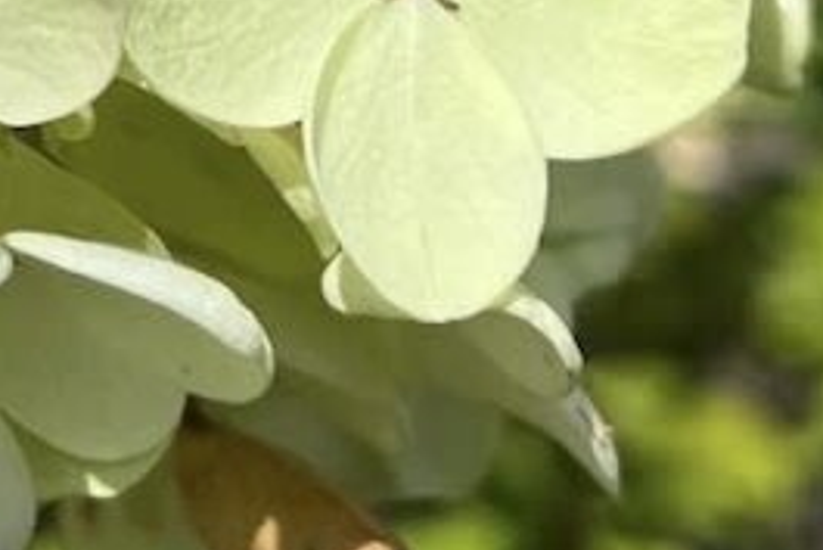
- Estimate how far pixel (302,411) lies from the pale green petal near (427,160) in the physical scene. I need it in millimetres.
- ~31 mm
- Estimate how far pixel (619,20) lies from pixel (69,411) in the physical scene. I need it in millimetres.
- ~43 mm
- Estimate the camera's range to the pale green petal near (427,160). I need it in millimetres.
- ~252 mm
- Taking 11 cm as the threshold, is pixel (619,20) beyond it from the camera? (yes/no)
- yes
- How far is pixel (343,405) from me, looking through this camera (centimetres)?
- ~27.3 cm
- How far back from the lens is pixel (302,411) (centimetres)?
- ~27.5 cm
